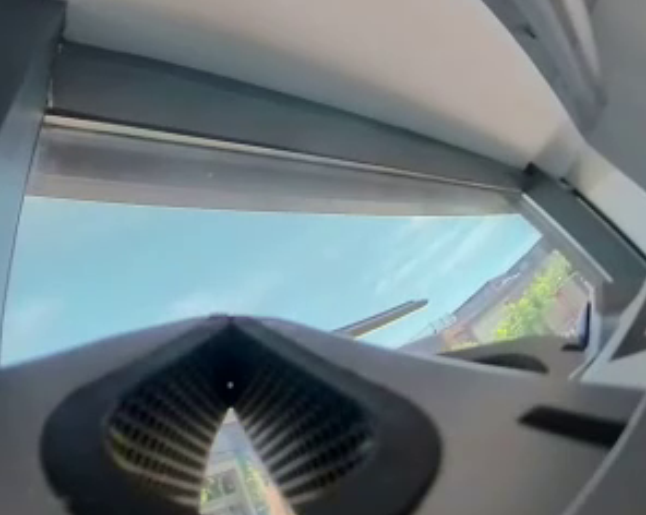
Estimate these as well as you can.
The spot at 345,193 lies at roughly 65 centimeters from the camera.
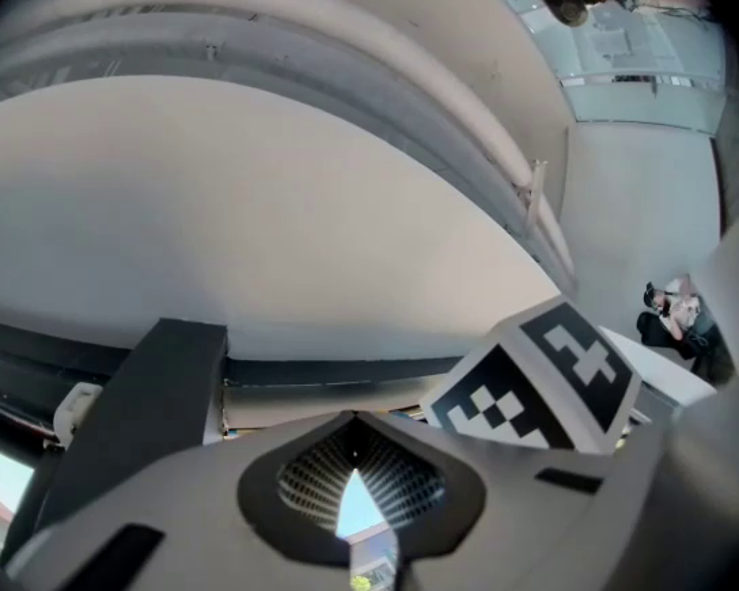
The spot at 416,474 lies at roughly 6 centimeters from the camera.
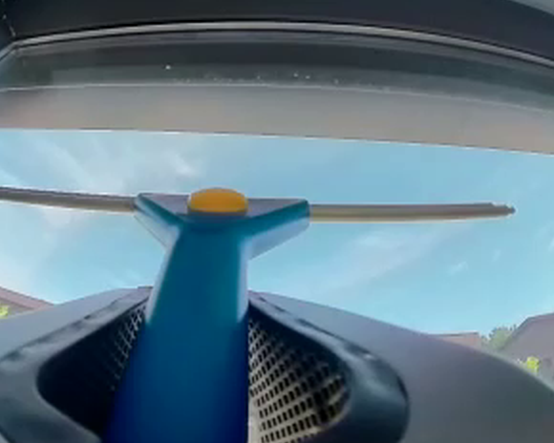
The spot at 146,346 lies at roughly 9 centimeters from the camera.
